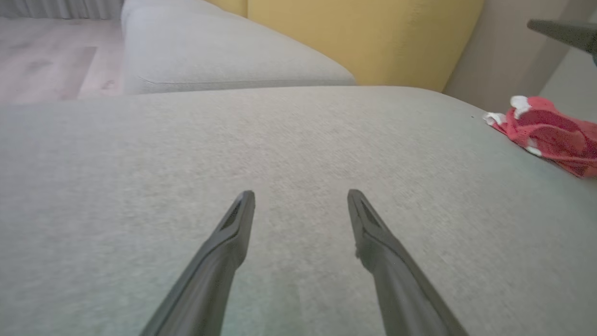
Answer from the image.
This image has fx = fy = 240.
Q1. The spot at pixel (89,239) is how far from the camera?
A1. 11.1 cm

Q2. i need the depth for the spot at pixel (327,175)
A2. 17.9 cm

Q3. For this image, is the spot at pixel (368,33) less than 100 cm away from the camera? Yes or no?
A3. yes

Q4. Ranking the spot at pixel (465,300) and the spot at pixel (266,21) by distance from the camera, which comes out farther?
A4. the spot at pixel (266,21)

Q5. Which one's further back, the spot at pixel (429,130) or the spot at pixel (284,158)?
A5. the spot at pixel (429,130)

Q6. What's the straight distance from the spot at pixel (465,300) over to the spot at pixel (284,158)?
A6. 14.5 cm

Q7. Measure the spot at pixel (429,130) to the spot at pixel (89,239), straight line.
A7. 32.8 cm

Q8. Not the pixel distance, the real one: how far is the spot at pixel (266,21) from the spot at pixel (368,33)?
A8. 71.2 cm

